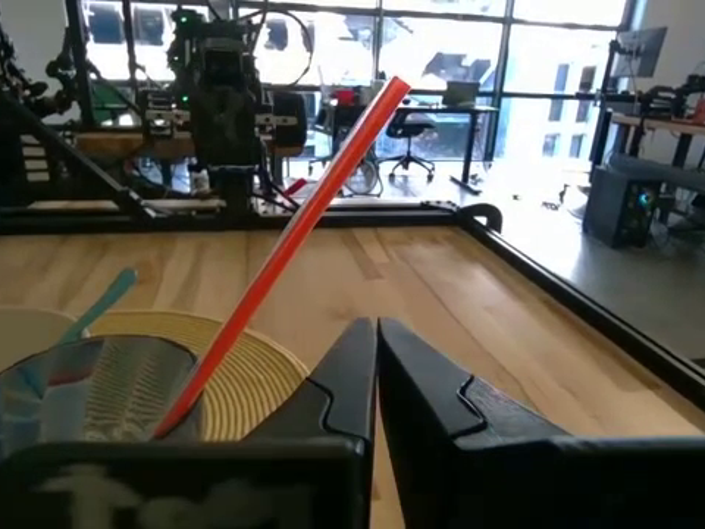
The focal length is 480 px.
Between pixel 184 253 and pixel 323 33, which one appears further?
pixel 323 33

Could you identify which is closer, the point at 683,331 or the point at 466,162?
the point at 683,331

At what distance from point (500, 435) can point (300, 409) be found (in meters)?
0.026

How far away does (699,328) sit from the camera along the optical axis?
7.542ft

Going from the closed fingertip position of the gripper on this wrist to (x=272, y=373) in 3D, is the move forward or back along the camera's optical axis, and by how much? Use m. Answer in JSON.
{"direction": "forward", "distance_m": 0.283}

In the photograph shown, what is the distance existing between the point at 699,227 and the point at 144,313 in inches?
152.17

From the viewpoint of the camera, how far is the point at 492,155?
193.09 inches

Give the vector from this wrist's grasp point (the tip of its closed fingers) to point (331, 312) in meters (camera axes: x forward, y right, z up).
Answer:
(0.397, -0.031, -0.032)

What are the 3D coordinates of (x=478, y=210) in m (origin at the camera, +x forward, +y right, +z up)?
(0.795, 0.207, 0.089)

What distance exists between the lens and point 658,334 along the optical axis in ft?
7.279

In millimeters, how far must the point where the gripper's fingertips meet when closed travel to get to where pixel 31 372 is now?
177

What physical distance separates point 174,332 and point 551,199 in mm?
4363

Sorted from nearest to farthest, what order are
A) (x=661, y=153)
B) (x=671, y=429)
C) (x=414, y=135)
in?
(x=671, y=429) < (x=661, y=153) < (x=414, y=135)

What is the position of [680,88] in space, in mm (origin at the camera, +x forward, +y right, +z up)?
(3465, 2365, 1266)

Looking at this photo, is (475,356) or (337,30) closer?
(475,356)

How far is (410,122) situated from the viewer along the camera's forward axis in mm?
4636

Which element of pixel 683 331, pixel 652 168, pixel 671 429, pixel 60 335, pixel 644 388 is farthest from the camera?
pixel 652 168

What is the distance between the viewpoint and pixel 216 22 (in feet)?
1.790

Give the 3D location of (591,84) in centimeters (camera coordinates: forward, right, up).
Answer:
(458.3, 227.8, 172.0)

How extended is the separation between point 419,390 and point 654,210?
380.1 centimetres

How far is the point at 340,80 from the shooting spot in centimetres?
446.6

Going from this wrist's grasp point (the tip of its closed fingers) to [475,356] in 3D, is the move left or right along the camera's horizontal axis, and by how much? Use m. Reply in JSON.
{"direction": "right", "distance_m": 0.104}

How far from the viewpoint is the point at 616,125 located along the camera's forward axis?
3966 mm

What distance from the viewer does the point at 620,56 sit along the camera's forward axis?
3.906m

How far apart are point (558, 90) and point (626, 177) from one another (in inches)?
72.65

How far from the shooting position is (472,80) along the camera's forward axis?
466.0cm

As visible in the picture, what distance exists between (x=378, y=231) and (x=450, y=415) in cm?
70.1
